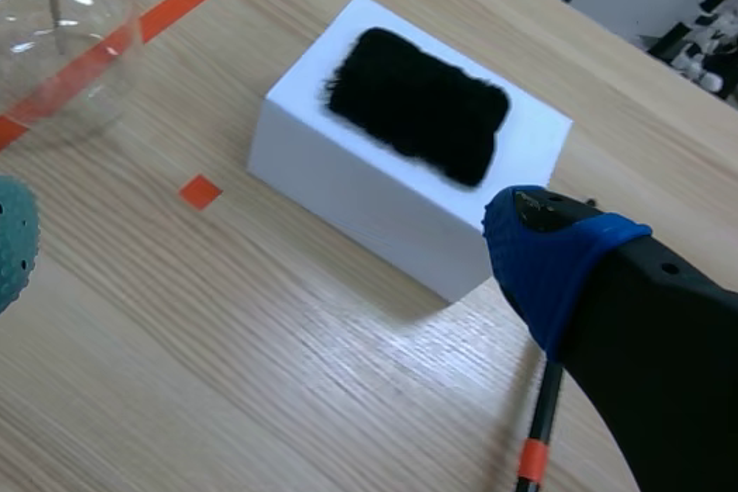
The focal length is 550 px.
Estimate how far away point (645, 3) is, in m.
1.581
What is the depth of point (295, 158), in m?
0.313
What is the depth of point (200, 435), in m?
0.275
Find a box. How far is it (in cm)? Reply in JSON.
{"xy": [409, 214], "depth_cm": 29.6}
